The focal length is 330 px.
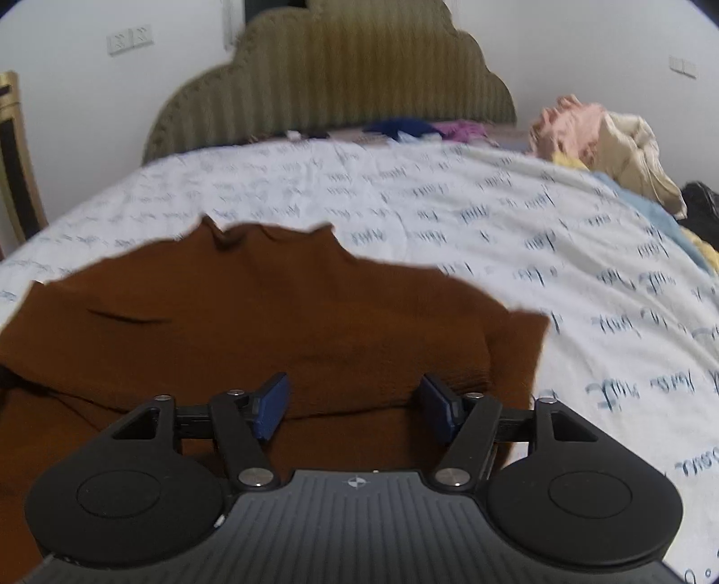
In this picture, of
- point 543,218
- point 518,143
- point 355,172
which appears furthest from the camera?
point 518,143

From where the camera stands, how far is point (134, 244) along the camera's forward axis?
0.333 metres

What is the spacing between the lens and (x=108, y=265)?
0.276m

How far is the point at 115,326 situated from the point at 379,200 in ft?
1.052

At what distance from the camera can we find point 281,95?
42.40 inches

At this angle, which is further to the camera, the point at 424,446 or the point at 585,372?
the point at 585,372

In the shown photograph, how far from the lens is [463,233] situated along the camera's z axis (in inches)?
12.40

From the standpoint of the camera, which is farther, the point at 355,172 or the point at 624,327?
the point at 355,172

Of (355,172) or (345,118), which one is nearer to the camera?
(355,172)

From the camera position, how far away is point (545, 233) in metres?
0.293

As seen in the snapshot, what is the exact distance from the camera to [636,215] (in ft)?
1.019

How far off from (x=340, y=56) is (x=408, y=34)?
1.288 ft

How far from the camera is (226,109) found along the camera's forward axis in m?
1.002

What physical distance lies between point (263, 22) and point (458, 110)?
111.7 centimetres

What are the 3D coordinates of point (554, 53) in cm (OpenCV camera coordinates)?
(121.9, -152.0, 134.9)

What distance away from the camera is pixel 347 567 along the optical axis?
0.119 feet

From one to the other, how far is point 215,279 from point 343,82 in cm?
127.8

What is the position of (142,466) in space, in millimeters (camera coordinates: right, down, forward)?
(-43, 33, 51)

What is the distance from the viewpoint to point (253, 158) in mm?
559

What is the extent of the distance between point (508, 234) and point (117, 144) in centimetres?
124.8

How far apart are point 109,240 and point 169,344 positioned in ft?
0.896

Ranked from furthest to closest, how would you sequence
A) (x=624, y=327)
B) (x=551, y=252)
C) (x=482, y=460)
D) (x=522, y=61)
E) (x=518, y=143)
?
(x=522, y=61), (x=518, y=143), (x=551, y=252), (x=624, y=327), (x=482, y=460)

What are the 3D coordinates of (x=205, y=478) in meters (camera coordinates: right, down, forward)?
(-0.029, 0.034, 0.053)
